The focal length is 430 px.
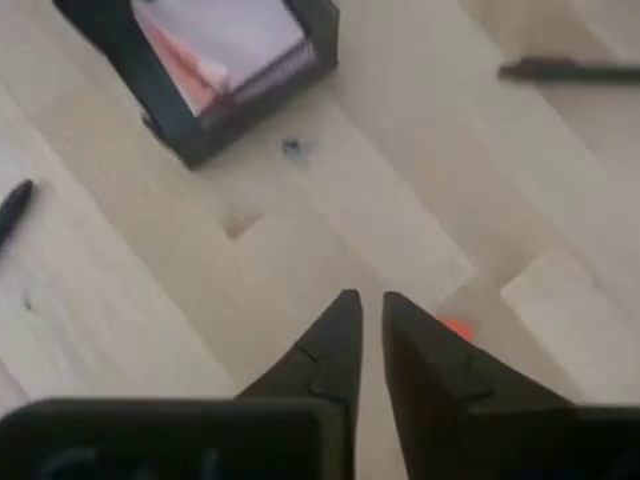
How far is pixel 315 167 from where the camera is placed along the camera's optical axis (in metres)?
0.243

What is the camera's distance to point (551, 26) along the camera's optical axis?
0.245m

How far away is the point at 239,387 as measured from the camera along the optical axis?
233 mm

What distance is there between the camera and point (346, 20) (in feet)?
0.824

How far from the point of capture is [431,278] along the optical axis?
0.234 metres

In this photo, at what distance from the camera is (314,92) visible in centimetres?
24.8

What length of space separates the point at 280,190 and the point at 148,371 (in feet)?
0.398

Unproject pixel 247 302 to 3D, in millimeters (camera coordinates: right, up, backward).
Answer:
(-39, -34, -237)

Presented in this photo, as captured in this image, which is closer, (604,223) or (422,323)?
(422,323)

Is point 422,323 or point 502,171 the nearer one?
point 422,323

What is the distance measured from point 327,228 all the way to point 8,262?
17.9 cm

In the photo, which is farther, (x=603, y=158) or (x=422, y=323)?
(x=603, y=158)

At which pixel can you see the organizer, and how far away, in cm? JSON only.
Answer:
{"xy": [230, 67], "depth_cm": 22.8}

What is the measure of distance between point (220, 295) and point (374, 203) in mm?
98

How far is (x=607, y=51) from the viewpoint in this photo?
0.242 metres

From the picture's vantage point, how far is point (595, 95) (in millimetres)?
240

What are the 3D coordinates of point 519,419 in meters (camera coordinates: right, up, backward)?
(0.022, -0.020, -0.047)
